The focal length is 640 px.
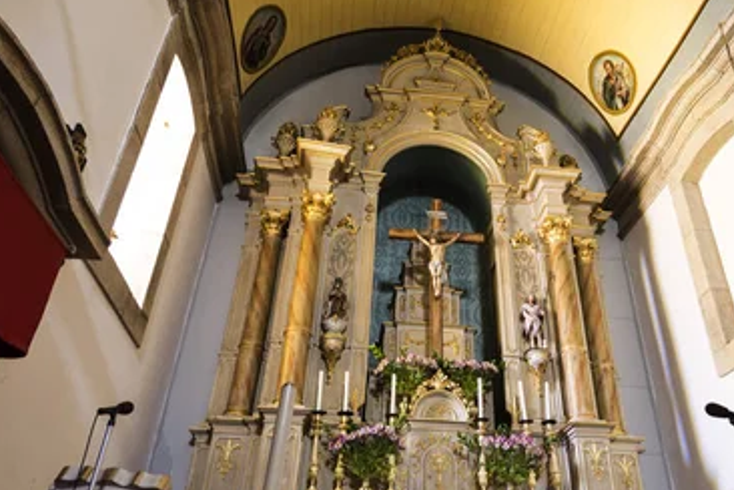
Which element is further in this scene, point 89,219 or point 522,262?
point 522,262

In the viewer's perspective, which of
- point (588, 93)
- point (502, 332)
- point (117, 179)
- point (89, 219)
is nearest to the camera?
point (89, 219)

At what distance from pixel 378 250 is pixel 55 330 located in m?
4.47

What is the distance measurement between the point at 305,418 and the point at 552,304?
285cm

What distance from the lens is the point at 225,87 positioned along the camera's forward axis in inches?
258

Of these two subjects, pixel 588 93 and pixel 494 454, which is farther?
pixel 588 93

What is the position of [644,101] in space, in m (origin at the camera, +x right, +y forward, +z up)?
(3.31, 7.25, 1.71)

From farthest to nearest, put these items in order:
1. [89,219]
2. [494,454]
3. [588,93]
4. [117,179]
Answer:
[588,93]
[494,454]
[117,179]
[89,219]

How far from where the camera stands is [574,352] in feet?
20.5

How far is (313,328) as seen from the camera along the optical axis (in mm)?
6642

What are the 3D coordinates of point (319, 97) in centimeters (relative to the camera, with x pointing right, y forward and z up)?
(-61, 876, 200)

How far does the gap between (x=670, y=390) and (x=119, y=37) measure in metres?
5.98

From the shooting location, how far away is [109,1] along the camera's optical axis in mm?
4061

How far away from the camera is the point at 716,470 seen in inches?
218

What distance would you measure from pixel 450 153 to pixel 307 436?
156 inches

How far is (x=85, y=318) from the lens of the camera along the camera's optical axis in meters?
4.24

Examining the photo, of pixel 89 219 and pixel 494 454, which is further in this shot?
pixel 494 454

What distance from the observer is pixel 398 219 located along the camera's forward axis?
8319mm

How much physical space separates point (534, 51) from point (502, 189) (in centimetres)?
230

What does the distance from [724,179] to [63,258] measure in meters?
5.83

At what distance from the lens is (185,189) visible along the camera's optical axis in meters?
6.30

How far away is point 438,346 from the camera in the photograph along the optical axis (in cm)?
648

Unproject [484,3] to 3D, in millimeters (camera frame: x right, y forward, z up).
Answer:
(1565, 8292, 3206)
